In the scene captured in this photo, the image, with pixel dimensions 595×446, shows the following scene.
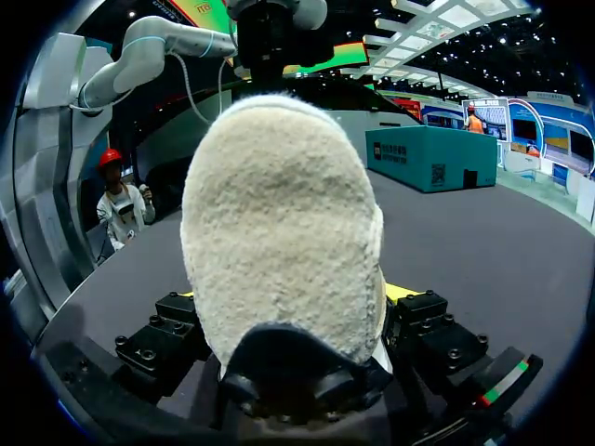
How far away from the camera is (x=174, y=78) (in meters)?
2.657

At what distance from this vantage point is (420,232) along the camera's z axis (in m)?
0.212

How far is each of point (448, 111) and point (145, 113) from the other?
27.342ft

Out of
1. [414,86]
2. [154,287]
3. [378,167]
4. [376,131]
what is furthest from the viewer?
[414,86]

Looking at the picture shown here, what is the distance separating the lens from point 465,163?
32.4cm

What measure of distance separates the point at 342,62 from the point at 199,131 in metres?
4.966

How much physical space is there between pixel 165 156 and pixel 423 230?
3.193 m

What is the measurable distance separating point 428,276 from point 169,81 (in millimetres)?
4647

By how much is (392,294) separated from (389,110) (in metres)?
2.903

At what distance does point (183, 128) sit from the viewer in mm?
2277

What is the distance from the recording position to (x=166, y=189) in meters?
2.512

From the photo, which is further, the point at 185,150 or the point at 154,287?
the point at 185,150

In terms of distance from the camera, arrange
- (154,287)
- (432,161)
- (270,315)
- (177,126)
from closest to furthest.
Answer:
(270,315)
(154,287)
(432,161)
(177,126)

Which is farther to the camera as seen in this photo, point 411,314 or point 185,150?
point 185,150

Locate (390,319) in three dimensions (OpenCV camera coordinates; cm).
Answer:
(4.3, 5.0, 7.7)

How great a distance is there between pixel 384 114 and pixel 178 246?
281.3 cm

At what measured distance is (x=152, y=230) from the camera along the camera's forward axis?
0.340 m

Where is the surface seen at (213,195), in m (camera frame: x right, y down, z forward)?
(-0.023, -0.005, 0.050)

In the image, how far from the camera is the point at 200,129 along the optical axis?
231.3 centimetres

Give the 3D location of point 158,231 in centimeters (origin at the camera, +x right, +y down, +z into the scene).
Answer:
(-29.2, 3.7, 33.2)

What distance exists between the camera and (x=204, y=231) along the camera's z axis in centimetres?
5.1

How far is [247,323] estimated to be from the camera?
46 mm

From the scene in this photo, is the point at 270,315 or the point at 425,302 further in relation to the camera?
the point at 425,302
